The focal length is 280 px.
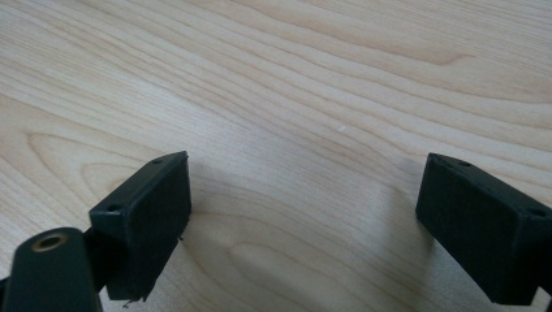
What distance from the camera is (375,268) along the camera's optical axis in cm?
9.3

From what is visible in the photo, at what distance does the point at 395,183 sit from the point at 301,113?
0.154 feet

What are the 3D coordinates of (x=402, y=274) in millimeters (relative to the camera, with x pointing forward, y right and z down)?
(92, 42, 39)

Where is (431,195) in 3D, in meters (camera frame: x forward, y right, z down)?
(0.083, 0.046, 0.012)

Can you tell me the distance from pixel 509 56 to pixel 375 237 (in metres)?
0.116

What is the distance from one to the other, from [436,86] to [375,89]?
28 millimetres

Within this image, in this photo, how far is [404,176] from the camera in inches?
4.23

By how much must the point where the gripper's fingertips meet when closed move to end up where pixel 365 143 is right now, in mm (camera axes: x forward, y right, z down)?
(2, 27, -11)

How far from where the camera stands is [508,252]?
0.059 m

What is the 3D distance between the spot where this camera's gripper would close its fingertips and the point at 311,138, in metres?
0.015

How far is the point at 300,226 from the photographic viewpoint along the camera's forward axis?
0.326 feet

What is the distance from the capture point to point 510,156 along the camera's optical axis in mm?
111

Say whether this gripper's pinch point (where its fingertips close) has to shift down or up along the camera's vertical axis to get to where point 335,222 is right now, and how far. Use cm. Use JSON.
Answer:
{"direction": "down", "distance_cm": 1.7}

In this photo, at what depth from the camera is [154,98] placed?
0.414ft

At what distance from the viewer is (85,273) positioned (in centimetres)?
4.9

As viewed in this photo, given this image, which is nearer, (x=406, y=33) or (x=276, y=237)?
(x=276, y=237)

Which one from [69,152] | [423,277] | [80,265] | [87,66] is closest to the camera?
[80,265]

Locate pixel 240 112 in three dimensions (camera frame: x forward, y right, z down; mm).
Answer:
(122, -15, -19)

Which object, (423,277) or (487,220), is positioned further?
(423,277)

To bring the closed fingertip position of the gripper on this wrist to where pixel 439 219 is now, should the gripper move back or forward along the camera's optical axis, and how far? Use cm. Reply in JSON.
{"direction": "back", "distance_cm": 3.3}

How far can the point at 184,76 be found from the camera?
13.2 cm

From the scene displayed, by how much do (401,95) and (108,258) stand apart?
12.3 cm

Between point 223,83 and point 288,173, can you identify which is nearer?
point 288,173

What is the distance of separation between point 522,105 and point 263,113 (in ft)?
0.369

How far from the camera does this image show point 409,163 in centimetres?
11.0

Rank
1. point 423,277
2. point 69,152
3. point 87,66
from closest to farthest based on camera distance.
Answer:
point 423,277 → point 69,152 → point 87,66
